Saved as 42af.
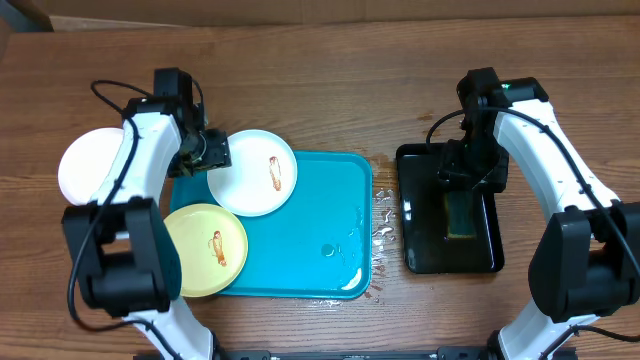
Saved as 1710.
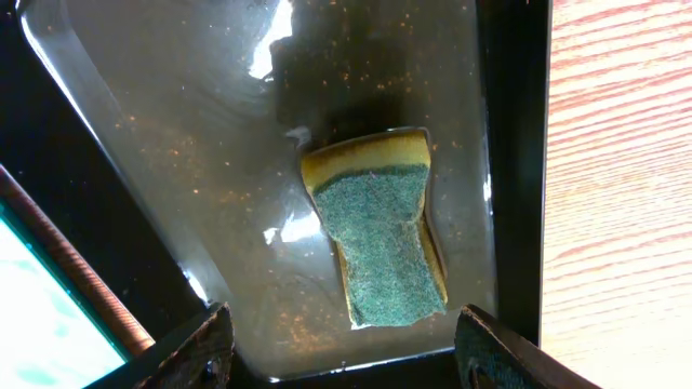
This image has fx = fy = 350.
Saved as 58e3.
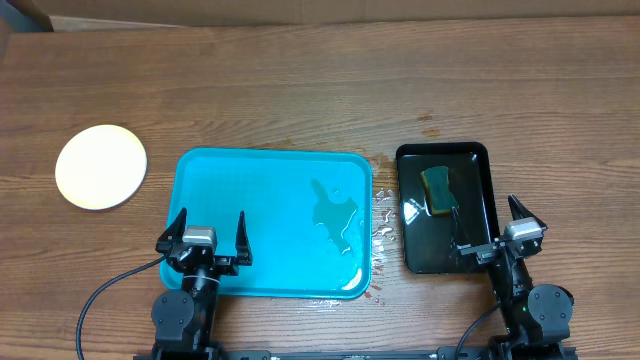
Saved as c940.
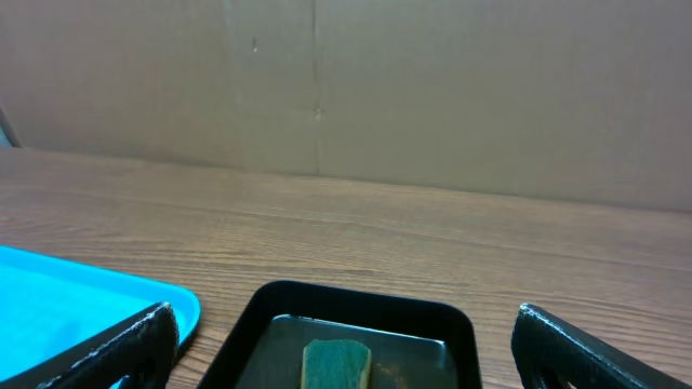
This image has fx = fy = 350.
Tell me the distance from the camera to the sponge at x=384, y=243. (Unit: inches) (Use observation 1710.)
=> 6.2 inches
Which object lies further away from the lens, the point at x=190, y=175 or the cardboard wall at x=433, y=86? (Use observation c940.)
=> the point at x=190, y=175
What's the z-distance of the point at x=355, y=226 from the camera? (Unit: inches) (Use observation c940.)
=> 19.9 inches
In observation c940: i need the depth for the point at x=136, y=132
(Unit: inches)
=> 28.3 inches
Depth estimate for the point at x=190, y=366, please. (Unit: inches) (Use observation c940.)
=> 11.5 inches
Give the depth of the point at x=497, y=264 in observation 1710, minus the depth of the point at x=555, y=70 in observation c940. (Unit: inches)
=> -12.4 inches
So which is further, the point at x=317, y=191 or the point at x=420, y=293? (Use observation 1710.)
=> the point at x=420, y=293
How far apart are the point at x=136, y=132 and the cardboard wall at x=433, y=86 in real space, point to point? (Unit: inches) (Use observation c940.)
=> 23.4 inches
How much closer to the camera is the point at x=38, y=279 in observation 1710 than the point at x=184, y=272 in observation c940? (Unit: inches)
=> 7.9 inches
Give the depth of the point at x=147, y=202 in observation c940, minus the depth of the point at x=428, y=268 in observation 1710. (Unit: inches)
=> 15.4 inches
